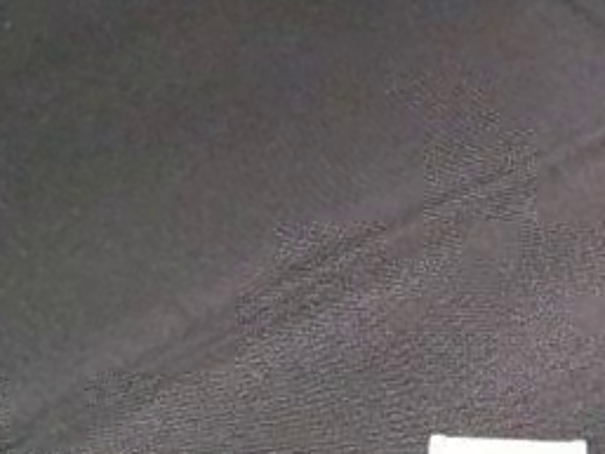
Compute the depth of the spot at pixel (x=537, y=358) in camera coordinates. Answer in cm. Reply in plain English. From the viewpoint of this photo, the spot at pixel (x=537, y=358) is 23.0 cm away.
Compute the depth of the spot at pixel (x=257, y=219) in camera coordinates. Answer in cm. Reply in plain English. From the viewpoint of this photo, the spot at pixel (x=257, y=219) is 26.9 cm away.
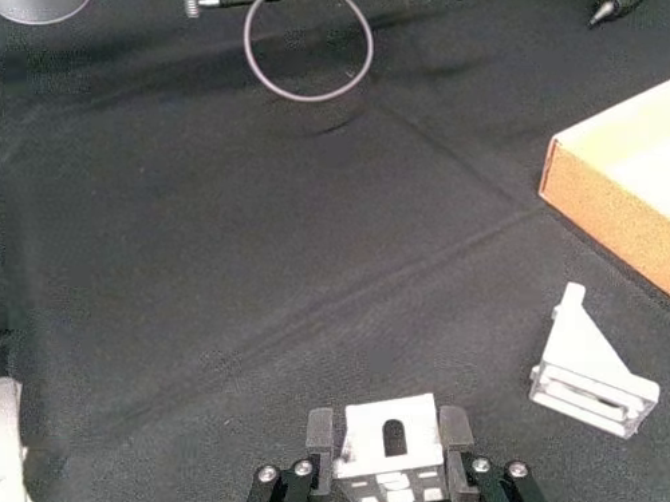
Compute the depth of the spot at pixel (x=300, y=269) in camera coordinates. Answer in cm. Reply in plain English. From the viewpoint of this photo, the spot at pixel (x=300, y=269) is 27.4 cm away.
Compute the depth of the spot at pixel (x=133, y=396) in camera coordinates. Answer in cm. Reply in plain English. From the viewpoint of this photo, the spot at pixel (x=133, y=396) is 23.3 cm away.
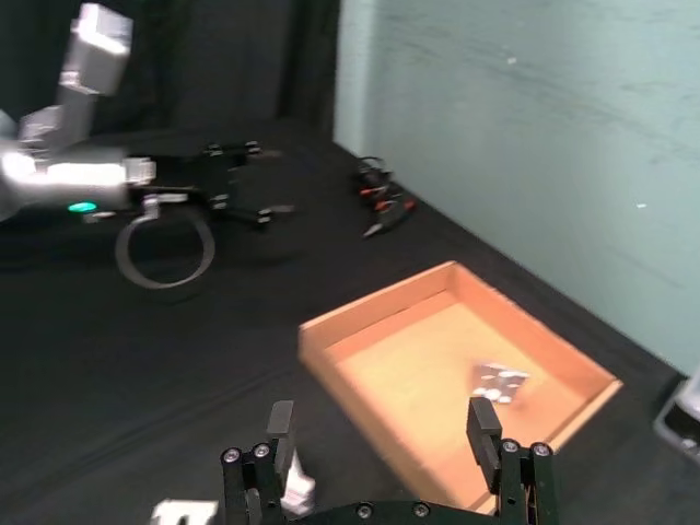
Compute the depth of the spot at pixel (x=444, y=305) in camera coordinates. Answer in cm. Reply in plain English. From the viewpoint of this photo, the spot at pixel (x=444, y=305) is 48.3 cm away.
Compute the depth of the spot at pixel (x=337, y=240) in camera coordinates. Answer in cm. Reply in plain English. From the viewpoint of this photo, the spot at pixel (x=337, y=240) is 56.2 cm away.
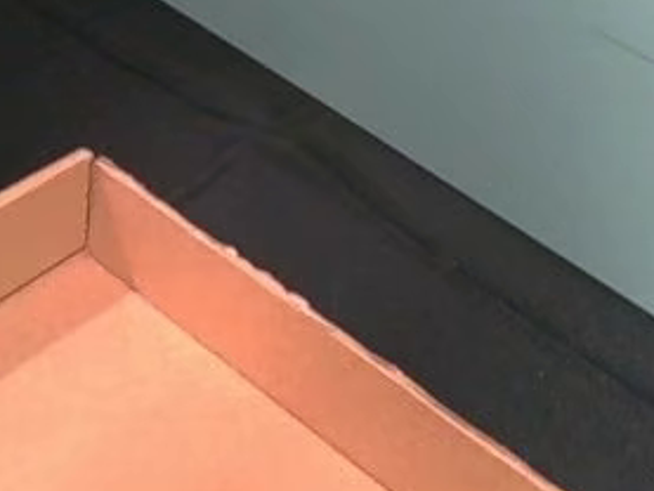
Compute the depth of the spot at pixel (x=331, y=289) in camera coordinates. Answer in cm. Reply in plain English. From the viewpoint of this photo, the spot at pixel (x=331, y=289) is 31.7 cm away.
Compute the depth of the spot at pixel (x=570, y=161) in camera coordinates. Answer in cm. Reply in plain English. From the viewpoint of this photo, the spot at pixel (x=570, y=161) is 65.4 cm away.
